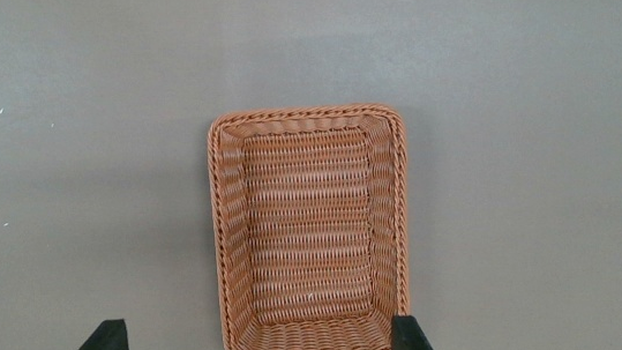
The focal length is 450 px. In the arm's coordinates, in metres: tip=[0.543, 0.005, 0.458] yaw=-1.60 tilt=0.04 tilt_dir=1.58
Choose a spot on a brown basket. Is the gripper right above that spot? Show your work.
Brown basket: pixel (308, 180)
Going straight down, the gripper lands at: (293, 167)
Error right in the image ~ 0.020 m
Error up in the image ~ -0.017 m
Image right, in the arm's axes = (cos(yaw), sin(yaw)) = (cos(-1.60), sin(-1.60)) = (-0.029, -1.000)
Image up, in the arm's axes = (-sin(yaw), cos(yaw)) = (1.000, -0.029)
Move = error right * image right + error up * image up = 0.020 * (-0.029, -1.000) + (-0.017) * (1.000, -0.029) = (-0.018, -0.020) m
New position = tip + move = (0.543, 0.005) + (-0.018, -0.020) = (0.525, -0.015) m
Distance to move = sqrt((-0.018)**2 + (-0.020)**2) = 0.027 m
Lined up (within 0.02 m)? 0.027 >= 0.02, so no
